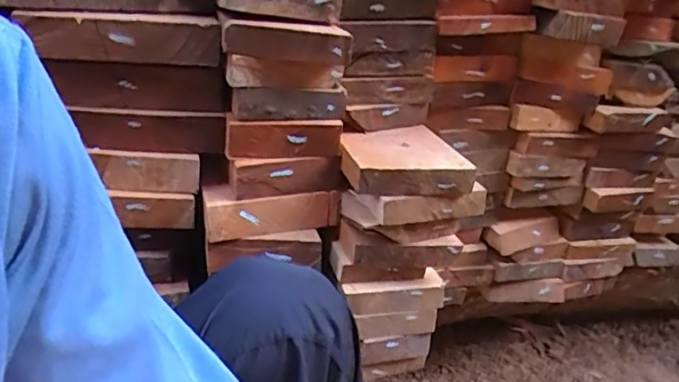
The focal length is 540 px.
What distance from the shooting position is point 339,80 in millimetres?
580

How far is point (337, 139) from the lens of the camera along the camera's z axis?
1.933 feet

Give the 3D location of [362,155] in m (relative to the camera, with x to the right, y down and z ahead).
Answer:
(0.024, -0.038, 0.566)

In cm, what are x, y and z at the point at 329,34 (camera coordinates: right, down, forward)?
(-1.0, -15.3, 53.0)

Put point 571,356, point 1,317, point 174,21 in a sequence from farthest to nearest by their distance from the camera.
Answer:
point 571,356 → point 174,21 → point 1,317

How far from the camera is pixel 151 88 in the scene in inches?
21.46

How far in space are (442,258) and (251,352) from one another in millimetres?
312

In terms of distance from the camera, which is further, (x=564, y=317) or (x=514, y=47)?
(x=564, y=317)

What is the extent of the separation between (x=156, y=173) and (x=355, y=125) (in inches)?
8.88

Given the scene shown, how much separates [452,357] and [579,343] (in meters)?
0.277

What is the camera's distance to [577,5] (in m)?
0.635

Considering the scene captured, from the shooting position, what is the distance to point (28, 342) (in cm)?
24.4

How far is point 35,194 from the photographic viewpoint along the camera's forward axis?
0.759 feet

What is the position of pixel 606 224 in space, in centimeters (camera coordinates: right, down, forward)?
(40.9, 5.1, 83.1)

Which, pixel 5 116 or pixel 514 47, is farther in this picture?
pixel 514 47

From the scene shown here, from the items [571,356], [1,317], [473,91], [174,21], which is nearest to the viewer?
[1,317]

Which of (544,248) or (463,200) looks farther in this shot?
(544,248)

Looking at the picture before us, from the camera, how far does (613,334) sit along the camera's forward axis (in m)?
1.113

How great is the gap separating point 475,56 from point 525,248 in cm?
30.6

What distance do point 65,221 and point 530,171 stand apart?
619 mm

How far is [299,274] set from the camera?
1.294 feet

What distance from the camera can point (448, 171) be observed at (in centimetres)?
55.7

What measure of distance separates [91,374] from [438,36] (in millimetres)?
515
